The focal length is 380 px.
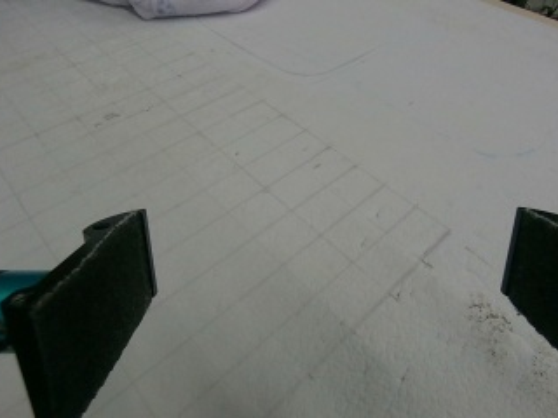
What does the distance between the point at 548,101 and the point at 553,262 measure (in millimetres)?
227

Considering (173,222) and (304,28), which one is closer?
(173,222)

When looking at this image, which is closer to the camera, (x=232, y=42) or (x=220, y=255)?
(x=220, y=255)

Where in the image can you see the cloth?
(180, 6)

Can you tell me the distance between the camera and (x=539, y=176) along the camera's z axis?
0.202 metres

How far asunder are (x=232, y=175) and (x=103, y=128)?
0.284 ft

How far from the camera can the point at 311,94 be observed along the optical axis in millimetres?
246

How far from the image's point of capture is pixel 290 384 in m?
0.134

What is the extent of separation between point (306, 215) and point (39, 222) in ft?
0.409

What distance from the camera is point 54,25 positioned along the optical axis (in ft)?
0.995

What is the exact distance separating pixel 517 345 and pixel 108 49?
30.7cm

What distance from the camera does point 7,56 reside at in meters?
0.271

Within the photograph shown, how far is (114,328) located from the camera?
0.245 ft

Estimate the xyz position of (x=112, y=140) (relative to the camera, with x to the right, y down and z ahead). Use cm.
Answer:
(-9.4, -3.9, 21.5)

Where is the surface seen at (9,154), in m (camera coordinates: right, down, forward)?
(-0.146, -0.030, 0.207)

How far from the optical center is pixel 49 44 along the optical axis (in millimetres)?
283

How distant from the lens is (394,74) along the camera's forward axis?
26.2 cm

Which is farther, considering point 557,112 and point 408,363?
point 557,112
